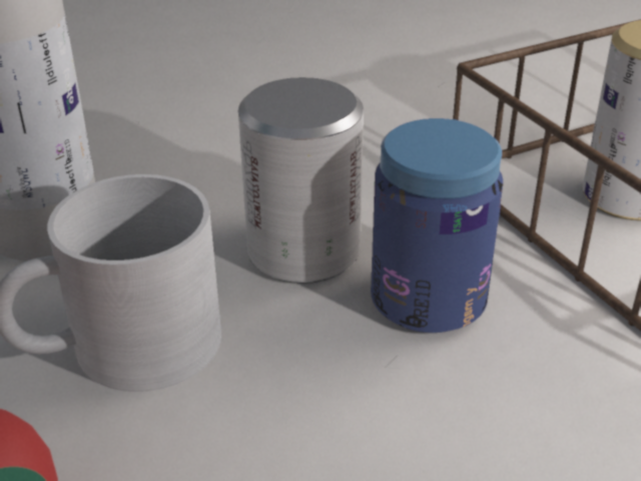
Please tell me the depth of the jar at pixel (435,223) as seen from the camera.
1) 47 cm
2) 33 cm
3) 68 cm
1)
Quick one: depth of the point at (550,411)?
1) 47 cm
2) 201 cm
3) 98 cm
1)
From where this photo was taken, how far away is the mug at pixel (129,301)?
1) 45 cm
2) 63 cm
1)
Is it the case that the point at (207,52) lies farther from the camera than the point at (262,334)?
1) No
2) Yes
2)
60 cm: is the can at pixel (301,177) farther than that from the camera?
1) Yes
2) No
2)
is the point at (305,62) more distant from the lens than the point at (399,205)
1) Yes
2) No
1)
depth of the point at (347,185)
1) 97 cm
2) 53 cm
2)
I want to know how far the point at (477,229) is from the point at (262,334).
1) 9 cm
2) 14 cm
2)
